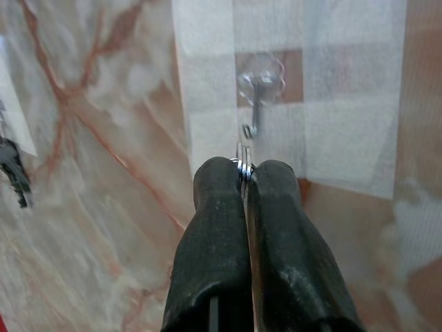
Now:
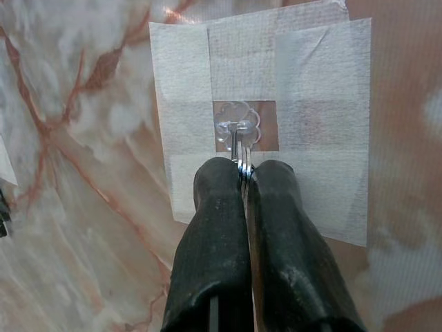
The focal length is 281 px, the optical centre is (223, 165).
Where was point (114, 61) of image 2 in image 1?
[133, 19]
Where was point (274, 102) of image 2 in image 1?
[300, 49]
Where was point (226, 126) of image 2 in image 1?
[248, 79]
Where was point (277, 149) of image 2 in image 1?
[301, 99]
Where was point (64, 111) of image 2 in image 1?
[82, 75]
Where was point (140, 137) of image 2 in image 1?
[159, 98]
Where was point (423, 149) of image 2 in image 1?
out of view
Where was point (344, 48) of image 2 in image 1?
out of view
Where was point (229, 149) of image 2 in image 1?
[251, 103]
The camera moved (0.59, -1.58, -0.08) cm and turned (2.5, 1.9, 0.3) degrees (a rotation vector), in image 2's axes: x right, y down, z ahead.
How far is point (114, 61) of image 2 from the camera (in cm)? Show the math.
Match in image 1: (133, 19)
Lens distortion: small
Corrected for the turn = (133, 19) rotated by (-2.5, -1.9, -0.3) degrees = (124, 33)
Parallax in y = 33 - 61 = -28 px
Pixels from centre = 33 - 165 = -132 px
Depth = (focal length * move down - pixels from centre * move ahead) / parallax = (281 * (-1.58) - (-132) * (-0.08)) / (-28) = (-443.98 - 10.56) / (-28) = -454.54 / (-28) = 16.2 cm
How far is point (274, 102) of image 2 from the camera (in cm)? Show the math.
Match in image 1: (300, 49)
Lens distortion: small
Corrected for the turn = (300, 49) rotated by (-2.5, -1.9, -0.3) degrees = (288, 64)
Parallax in y = 64 - 102 = -38 px
Pixels from centre = 64 - 165 = -101 px
Depth = (focal length * move down - pixels from centre * move ahead) / parallax = (281 * (-1.58) - (-101) * (-0.08)) / (-38) = (-443.98 - 8.08) / (-38) = -452.06 / (-38) = 11.9 cm
